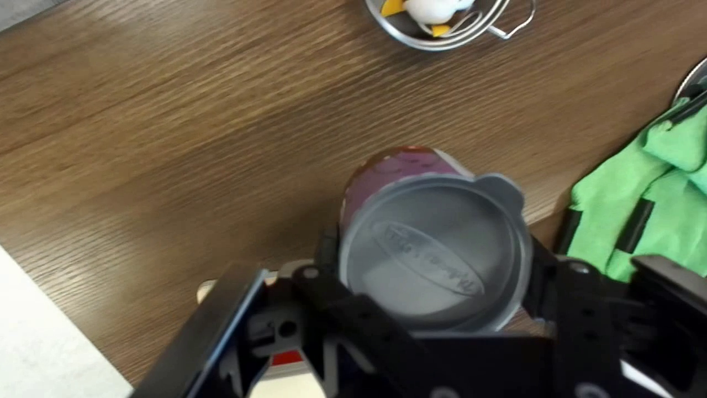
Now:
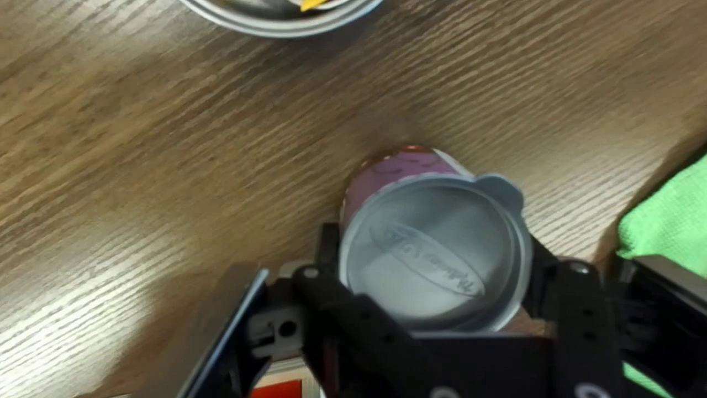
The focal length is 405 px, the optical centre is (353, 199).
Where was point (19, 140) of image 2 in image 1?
[233, 90]
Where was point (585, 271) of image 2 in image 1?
on the gripper
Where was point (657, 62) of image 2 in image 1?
[599, 91]
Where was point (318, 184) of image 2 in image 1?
[401, 141]
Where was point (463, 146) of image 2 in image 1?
[489, 128]
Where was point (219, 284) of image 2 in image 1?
on the gripper
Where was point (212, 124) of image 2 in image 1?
[349, 95]
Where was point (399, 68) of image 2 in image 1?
[461, 76]
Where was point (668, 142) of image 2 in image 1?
[602, 141]
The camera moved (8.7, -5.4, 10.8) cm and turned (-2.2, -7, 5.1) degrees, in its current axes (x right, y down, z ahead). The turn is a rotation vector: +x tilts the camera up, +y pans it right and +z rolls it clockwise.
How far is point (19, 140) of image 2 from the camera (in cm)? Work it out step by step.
Match in image 1: (233, 90)
Lens distortion: small
Without the rotation = (233, 90) rotated by (2.2, 7, -5.1) degrees = (275, 85)
Parallax in x = 275 - 19 = 256 px
Pixels from centre = 275 - 353 = -78 px
Depth = (focal length * move right - pixels from centre * move ahead) / parallax = (405 * 8.7 - (-78) * 10.8) / 256 = (3523.5 - (-842.4)) / 256 = 4365.9 / 256 = 17.1 cm
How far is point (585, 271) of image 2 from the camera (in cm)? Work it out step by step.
Match in image 1: it moves with the camera, so can't triangulate
Depth by eye ~ 12.1 cm
